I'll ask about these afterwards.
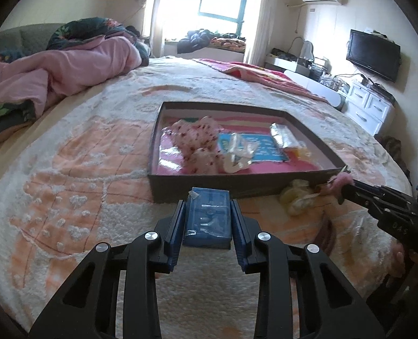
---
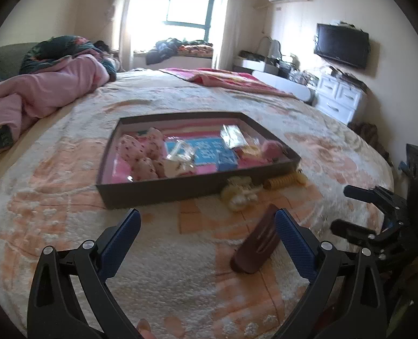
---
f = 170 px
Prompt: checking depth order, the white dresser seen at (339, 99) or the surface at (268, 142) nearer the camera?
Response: The surface at (268, 142).

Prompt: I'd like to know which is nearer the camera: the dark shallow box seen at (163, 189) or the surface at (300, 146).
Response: The dark shallow box seen at (163, 189).

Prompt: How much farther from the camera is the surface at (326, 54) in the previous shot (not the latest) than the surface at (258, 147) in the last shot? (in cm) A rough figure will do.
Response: 122 cm.

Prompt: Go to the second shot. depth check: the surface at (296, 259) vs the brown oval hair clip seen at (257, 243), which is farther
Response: The brown oval hair clip seen at (257, 243).

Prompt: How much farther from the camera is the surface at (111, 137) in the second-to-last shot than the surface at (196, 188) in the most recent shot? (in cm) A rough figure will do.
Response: 6 cm.

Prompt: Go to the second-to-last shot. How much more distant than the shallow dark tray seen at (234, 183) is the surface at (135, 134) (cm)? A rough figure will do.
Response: Roughly 10 cm.

